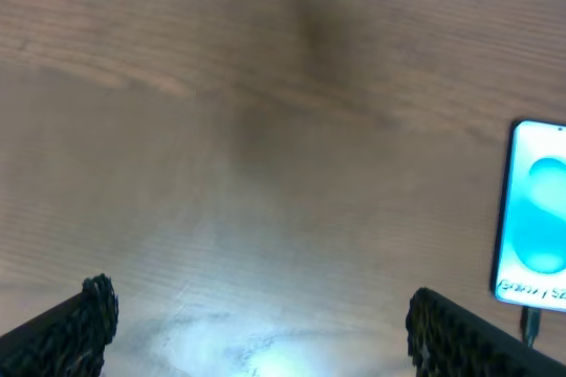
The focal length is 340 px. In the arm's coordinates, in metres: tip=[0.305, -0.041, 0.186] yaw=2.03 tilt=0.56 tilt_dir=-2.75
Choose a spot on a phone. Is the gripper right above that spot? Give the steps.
Phone: pixel (543, 239)
Where the gripper would land: (250, 250)
Error right in the image ≈ 0.251 m
Error up in the image ≈ 0.012 m
Image right, in the arm's axes = (cos(yaw), sin(yaw)) = (cos(2.03), sin(2.03)) = (-0.443, 0.896)
Image up, in the arm's axes = (-sin(yaw), cos(yaw)) = (-0.896, -0.443)
Move = error right · image right + error up · image up = 0.251 · (-0.443, 0.896) + 0.012 · (-0.896, -0.443) = (-0.122, 0.220) m
Goal = tip + move = (0.305, -0.041) + (-0.122, 0.220) = (0.183, 0.179) m
Length of the move = √((-0.122)² + 0.220²) = 0.252 m
Lined up (within 0.02 m)? 0.252 ≥ 0.02, so no
